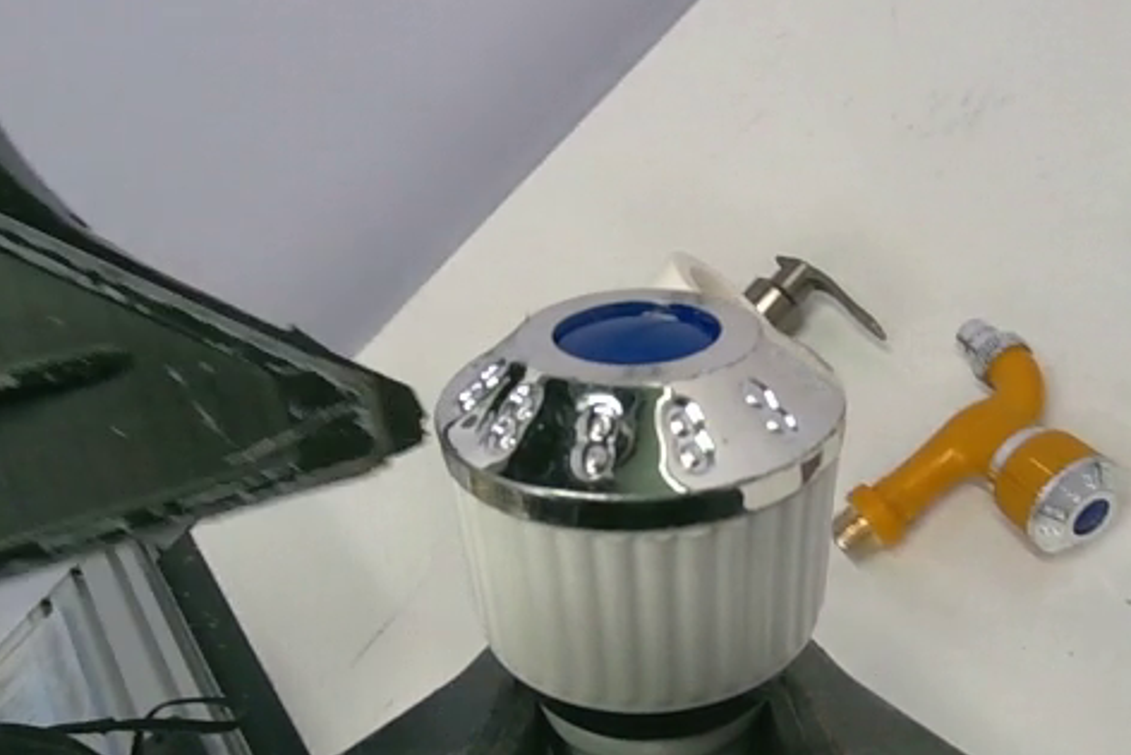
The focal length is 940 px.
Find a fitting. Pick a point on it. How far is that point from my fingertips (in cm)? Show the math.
Where the fingertips would meet: at (655, 618), depth ≈ 14.9 cm
Fitting: at (1053, 482), depth ≈ 31.5 cm
Ahead = object depth − fingertip depth = 31.5 − 14.9 = 16.6 cm
Right of the fingertips ≈ 13.3 cm
Down from the fingertips ≈ -2.6 cm
Total distance = √(ahead² + right² + down²) = √(16.6² + 13.3² + (-2.6)²) = 21.4 cm
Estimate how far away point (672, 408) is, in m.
0.081
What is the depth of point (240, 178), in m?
0.603
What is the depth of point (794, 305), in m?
0.439
